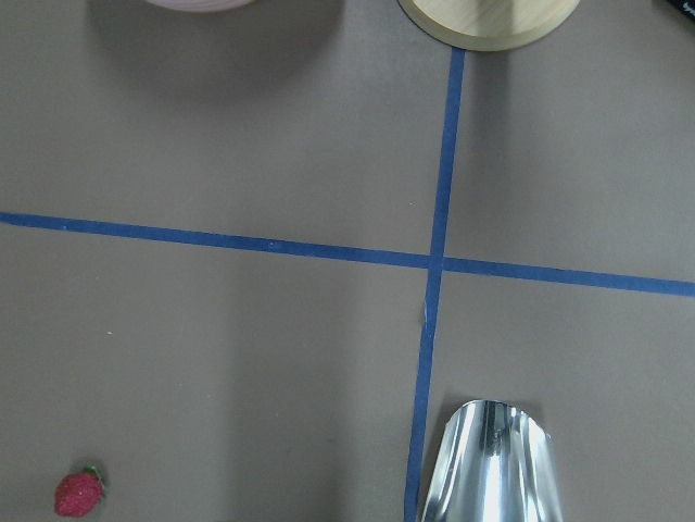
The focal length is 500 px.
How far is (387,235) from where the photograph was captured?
369 mm

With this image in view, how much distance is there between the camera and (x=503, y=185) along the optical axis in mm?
363

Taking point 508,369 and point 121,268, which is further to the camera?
point 121,268

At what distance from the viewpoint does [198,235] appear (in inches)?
15.00

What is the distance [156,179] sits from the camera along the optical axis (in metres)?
0.385

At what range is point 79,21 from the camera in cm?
39.3

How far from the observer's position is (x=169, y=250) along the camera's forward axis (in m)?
0.383

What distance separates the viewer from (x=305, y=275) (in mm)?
373

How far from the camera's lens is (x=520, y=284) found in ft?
1.183

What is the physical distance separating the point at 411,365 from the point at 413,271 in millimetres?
69

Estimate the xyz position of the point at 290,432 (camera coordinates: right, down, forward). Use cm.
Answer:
(-4.3, 12.8, 37.2)

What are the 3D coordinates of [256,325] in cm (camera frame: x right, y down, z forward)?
(-6.9, 5.0, 37.6)

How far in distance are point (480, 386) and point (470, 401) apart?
0.046 feet

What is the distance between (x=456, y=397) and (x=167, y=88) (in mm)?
318

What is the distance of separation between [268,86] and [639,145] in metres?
0.272

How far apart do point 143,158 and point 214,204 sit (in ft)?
0.219

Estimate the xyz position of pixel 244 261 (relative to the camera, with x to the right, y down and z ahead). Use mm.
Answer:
(-78, 2, 378)

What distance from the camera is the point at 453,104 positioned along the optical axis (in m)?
0.367

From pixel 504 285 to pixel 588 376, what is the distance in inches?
3.40

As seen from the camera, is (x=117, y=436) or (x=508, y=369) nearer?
(x=508, y=369)
